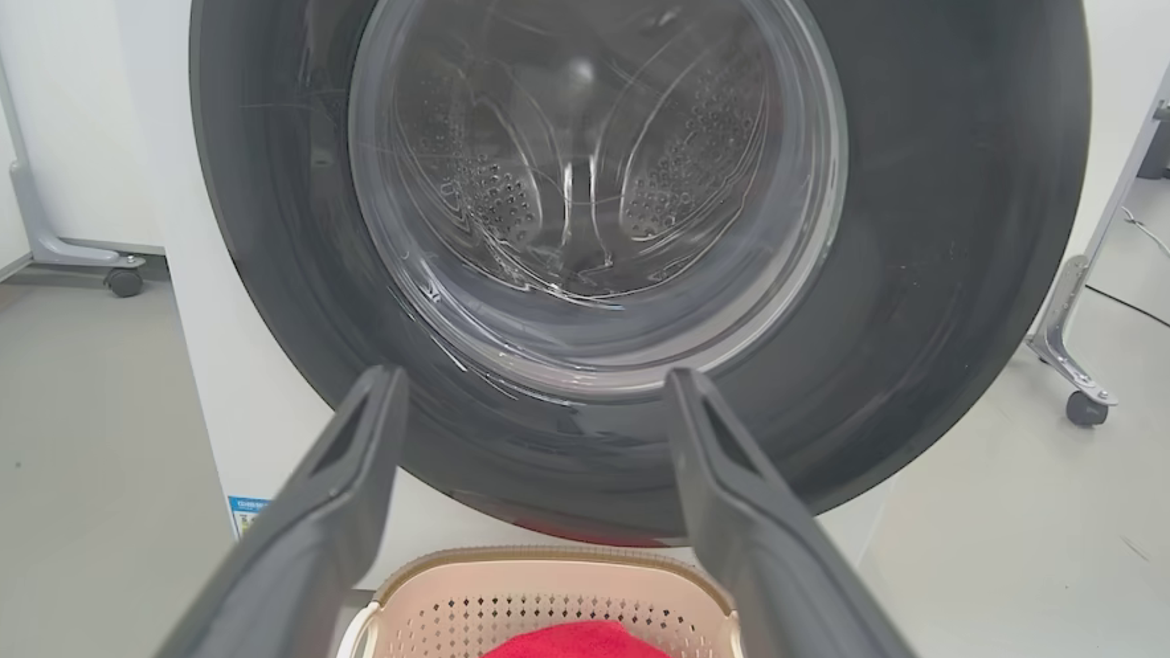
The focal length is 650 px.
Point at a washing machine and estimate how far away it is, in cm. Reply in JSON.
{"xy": [608, 84], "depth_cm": 41.8}
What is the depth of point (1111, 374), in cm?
115.1
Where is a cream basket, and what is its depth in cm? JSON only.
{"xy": [473, 597], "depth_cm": 52.1}
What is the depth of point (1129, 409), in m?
1.042
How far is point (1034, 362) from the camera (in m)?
1.164
